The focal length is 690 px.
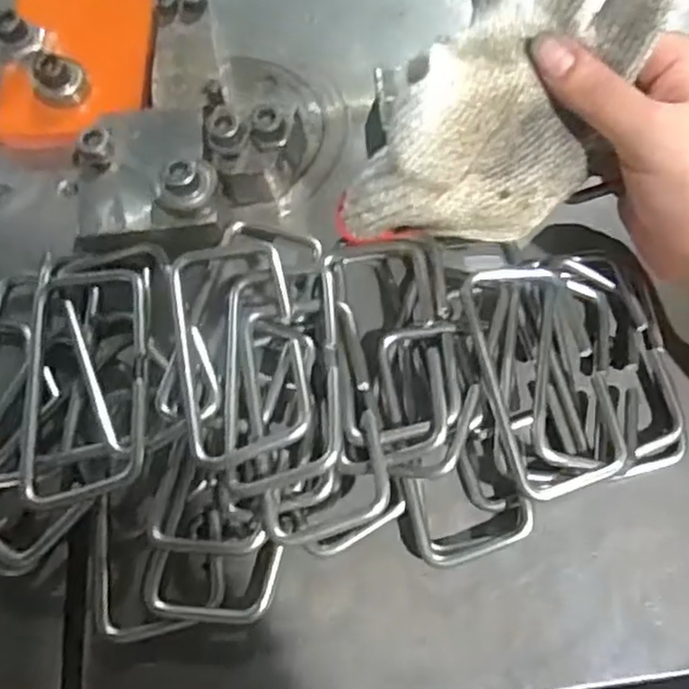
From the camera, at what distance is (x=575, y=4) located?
26.2cm

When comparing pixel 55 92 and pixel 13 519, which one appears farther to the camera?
pixel 55 92

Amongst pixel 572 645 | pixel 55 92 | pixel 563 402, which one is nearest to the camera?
pixel 572 645

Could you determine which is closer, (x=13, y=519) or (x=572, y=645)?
(x=572, y=645)

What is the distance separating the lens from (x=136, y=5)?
42.4cm

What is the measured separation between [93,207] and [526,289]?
208 mm

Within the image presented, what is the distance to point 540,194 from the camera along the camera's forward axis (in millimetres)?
287

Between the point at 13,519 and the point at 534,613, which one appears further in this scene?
the point at 13,519

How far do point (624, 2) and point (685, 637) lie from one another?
255 mm

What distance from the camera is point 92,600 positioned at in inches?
12.02

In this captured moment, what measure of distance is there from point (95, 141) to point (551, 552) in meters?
0.28

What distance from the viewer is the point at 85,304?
1.151 ft

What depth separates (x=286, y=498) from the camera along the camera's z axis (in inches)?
11.70

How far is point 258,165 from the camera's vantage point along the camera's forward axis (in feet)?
1.15

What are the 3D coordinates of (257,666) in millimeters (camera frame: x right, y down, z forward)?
(-34, 133, 290)

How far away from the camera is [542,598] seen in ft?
0.93

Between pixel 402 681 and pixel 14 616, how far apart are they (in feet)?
0.54

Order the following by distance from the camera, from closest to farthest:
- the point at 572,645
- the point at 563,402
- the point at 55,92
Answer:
the point at 572,645 < the point at 563,402 < the point at 55,92

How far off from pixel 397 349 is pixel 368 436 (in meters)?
0.05

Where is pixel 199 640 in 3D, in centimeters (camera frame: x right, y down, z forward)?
(-5.7, 12.3, 29.5)

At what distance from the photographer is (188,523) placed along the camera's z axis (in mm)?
313

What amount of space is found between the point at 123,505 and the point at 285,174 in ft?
0.60

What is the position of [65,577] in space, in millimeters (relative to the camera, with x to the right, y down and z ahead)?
(-117, 100, 316)
